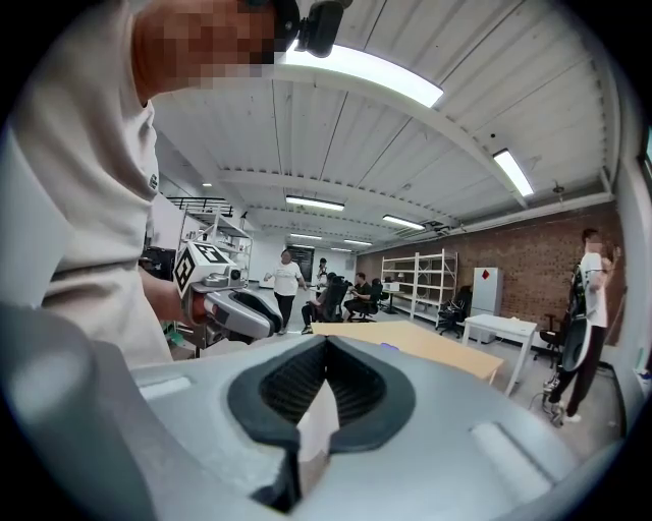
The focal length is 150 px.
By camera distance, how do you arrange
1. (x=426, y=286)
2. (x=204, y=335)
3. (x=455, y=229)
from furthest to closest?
(x=426, y=286)
(x=455, y=229)
(x=204, y=335)

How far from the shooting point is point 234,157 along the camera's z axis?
6.951 feet

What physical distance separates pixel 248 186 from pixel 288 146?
179.6 centimetres

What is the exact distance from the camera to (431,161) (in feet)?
5.981

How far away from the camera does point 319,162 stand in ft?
7.584

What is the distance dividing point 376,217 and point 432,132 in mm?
3215

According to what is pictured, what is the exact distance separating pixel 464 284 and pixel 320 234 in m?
4.886

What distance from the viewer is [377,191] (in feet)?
10.031

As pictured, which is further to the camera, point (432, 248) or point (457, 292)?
point (432, 248)

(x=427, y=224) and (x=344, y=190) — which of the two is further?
(x=427, y=224)

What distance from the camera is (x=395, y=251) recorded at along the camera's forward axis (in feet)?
20.733

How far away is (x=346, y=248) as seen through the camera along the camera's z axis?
605.2 centimetres

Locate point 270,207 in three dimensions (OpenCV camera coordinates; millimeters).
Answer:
(-1762, -1631, 4455)

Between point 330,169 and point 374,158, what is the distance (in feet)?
2.589

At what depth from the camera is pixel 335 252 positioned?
6.197 m

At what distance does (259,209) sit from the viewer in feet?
14.936

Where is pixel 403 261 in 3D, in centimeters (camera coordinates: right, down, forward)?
(297.9, 5.5, 561.3)
